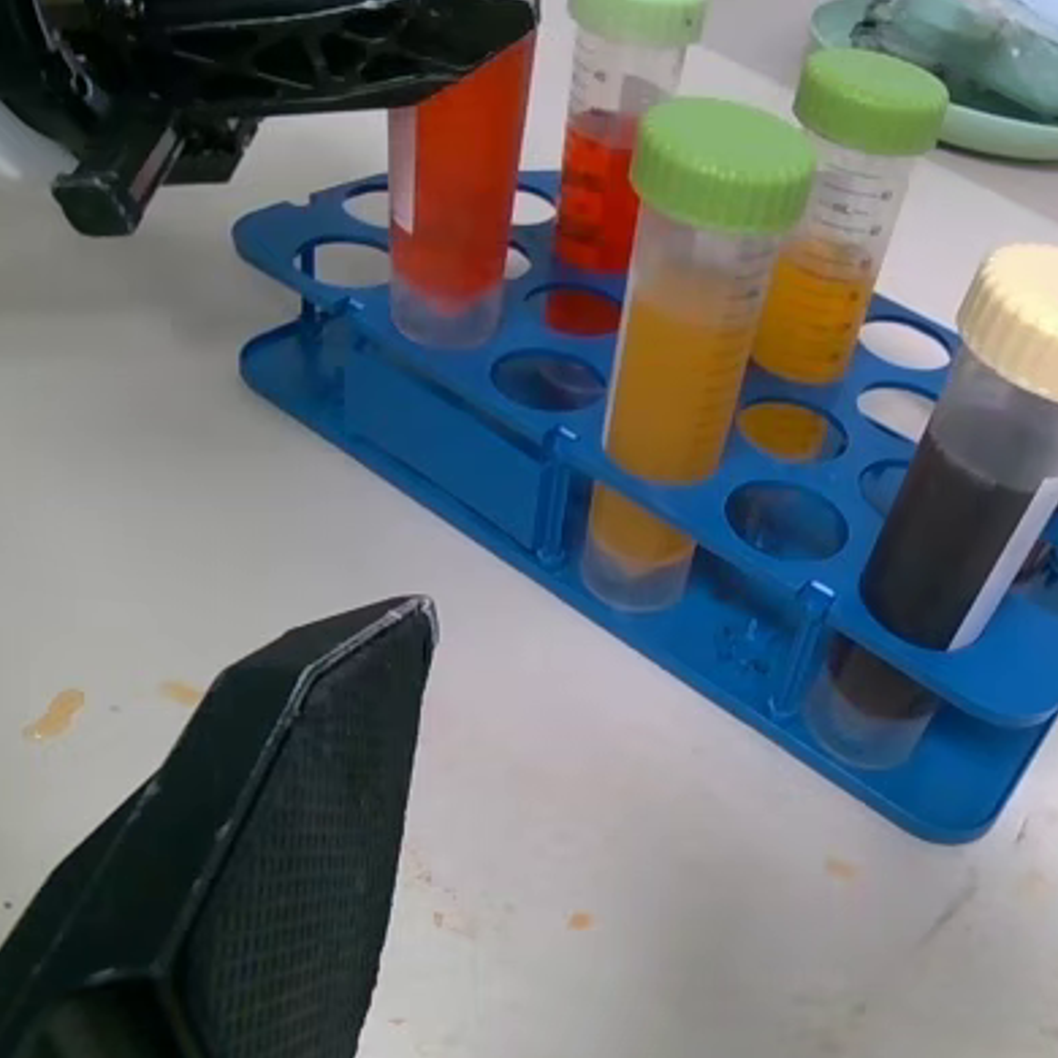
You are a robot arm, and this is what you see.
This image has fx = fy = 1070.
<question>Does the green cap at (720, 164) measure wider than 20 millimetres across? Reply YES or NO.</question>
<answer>YES</answer>
